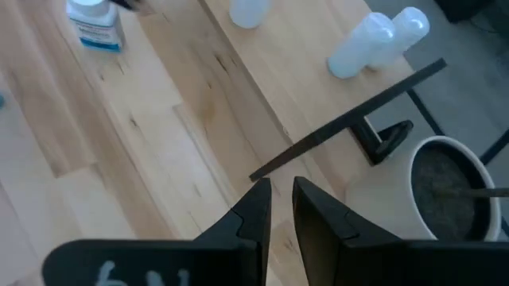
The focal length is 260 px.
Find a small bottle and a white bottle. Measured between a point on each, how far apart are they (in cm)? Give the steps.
Small bottle: pixel (248, 17), depth ≈ 24.8 cm
White bottle: pixel (92, 14), depth ≈ 29.0 cm
Offset in the image plane ≈ 18.1 cm
Depth offset = 29.0 - 24.8 = 4.2 cm
Straight-line distance = √(offset in the image plane² + depth offset²) = √(18.1² + 4.2²) = 18.6 cm
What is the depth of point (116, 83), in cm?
34.7
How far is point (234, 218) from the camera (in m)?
0.069
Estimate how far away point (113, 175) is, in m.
0.312
